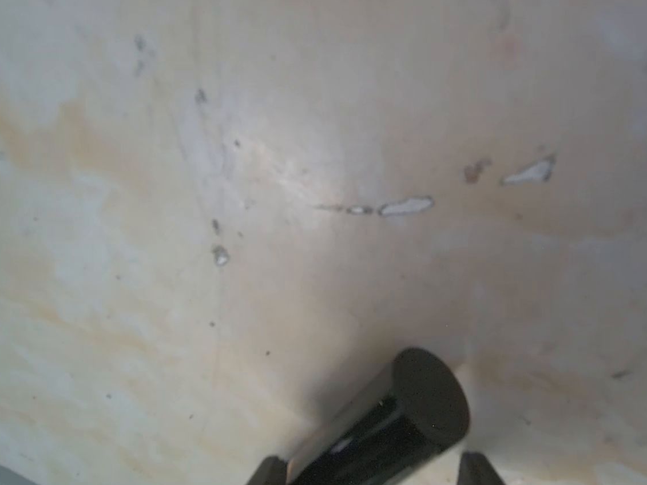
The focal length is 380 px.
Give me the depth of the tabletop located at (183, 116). 7.5 cm
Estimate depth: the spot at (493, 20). 5.2 cm
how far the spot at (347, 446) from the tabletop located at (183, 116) 6.9 cm
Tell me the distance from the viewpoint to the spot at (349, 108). 6.4 cm
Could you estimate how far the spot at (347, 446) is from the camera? 8.1 cm
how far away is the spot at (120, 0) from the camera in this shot 6.8 cm
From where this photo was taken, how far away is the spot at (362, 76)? 6.1 cm
